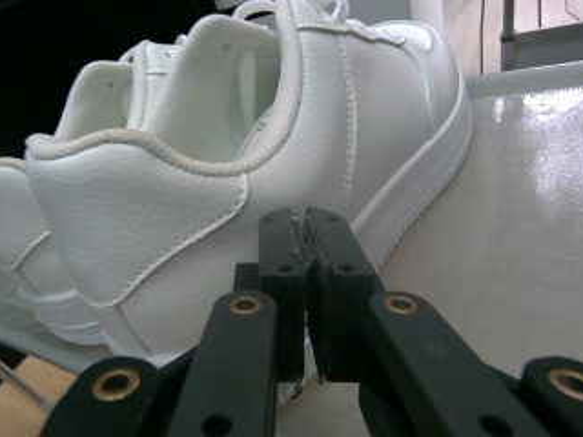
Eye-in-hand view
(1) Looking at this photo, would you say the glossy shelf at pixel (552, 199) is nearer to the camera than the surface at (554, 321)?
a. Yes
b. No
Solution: b.
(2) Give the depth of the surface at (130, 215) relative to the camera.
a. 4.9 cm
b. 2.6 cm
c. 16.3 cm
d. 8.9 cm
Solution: d.
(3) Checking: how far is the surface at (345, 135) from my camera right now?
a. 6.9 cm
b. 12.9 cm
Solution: b.
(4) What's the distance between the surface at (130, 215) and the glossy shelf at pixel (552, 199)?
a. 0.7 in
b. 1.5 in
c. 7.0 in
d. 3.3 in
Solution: c.
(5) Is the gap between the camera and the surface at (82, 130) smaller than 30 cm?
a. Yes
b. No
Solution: a.
